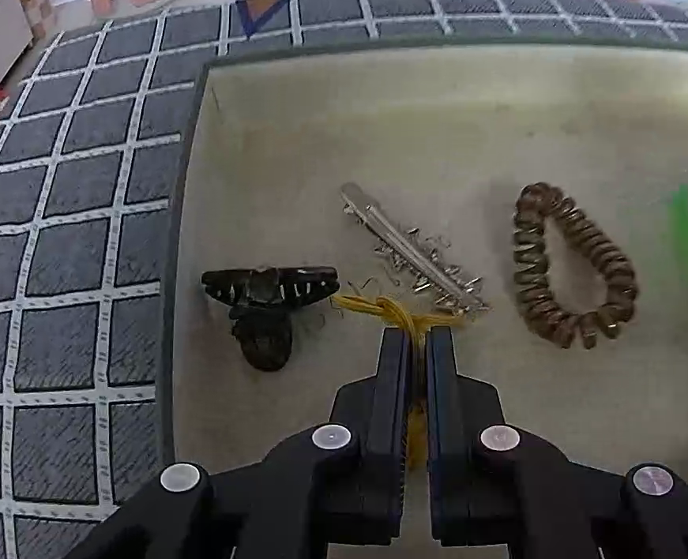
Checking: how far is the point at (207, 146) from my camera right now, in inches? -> 7.0in.
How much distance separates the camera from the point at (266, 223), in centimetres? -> 17.7cm.
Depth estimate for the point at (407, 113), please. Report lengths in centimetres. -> 20.4cm.
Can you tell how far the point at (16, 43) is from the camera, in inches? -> 47.5in.
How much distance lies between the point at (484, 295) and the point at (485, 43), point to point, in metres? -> 0.116m.
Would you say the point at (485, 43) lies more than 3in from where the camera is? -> Yes.
